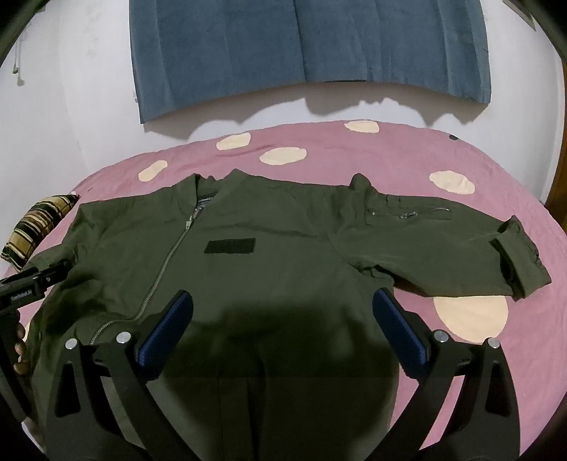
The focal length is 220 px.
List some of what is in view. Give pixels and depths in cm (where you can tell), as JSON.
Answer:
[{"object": "sleeve", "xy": [443, 245], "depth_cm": 22.0}, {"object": "sheet", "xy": [540, 343]}, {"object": "jacket", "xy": [269, 255], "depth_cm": 25.4}]

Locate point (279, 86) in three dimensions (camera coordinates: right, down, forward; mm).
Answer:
(-17, -477, 633)

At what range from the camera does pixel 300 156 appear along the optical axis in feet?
1.564

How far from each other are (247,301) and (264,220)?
0.422 feet

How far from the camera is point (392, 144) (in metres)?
0.484

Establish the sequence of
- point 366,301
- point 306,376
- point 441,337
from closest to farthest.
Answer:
point 441,337
point 306,376
point 366,301

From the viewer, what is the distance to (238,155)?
0.527m

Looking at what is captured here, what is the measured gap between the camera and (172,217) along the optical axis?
344 mm

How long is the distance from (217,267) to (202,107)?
30.02 inches

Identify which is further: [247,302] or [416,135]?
[416,135]

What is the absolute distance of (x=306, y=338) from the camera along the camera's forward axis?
6.78 inches

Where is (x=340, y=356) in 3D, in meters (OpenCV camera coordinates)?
(0.046, 0.108, 0.154)

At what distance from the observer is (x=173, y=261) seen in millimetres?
265

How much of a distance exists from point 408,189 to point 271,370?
35.4cm

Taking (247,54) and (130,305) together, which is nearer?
(130,305)

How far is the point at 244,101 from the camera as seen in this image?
0.731m

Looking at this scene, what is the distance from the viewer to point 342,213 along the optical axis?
292 millimetres

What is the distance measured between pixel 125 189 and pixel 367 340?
26.18 inches
